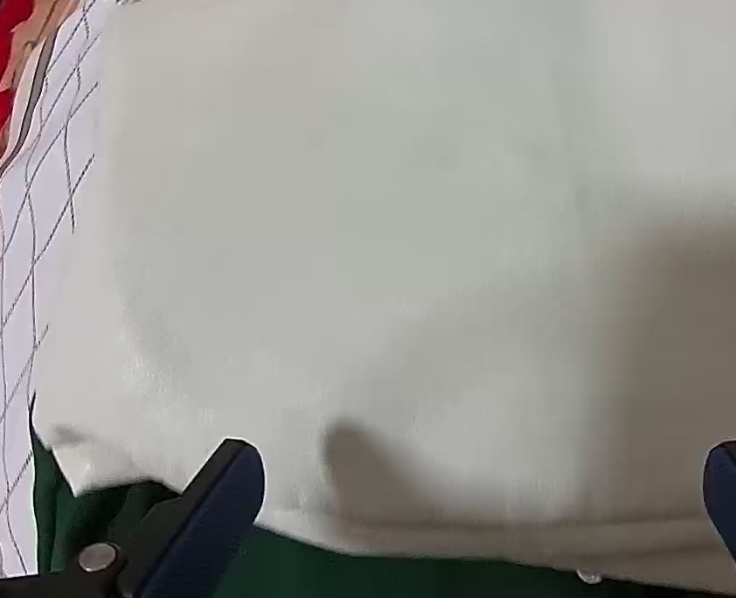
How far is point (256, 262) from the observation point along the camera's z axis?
0.167m

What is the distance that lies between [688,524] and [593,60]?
0.133m

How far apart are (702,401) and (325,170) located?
12.5 cm

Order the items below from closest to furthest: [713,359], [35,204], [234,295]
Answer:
[713,359] → [234,295] → [35,204]

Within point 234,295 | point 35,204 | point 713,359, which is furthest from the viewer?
point 35,204

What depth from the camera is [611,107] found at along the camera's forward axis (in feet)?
0.452

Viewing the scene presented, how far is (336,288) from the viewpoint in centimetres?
15.6

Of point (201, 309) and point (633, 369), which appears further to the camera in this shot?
point (201, 309)

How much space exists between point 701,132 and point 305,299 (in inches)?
4.95

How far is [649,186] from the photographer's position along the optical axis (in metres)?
0.131

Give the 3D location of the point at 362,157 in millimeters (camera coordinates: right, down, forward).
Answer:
(-2, -43, 161)

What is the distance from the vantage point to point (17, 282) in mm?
316

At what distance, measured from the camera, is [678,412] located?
0.367 feet

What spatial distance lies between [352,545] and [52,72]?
1.396 feet

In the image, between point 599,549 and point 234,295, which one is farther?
point 234,295

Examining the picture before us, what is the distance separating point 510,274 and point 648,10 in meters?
0.097

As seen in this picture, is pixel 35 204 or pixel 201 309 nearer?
pixel 201 309

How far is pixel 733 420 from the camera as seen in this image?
0.105 m

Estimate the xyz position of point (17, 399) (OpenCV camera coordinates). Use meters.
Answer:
(-0.231, 0.065, 0.292)

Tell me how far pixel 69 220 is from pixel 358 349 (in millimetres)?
239

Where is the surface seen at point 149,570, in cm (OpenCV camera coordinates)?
(-3.5, 4.0, 7.0)

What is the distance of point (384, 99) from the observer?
16.1 cm

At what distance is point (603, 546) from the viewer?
112 mm
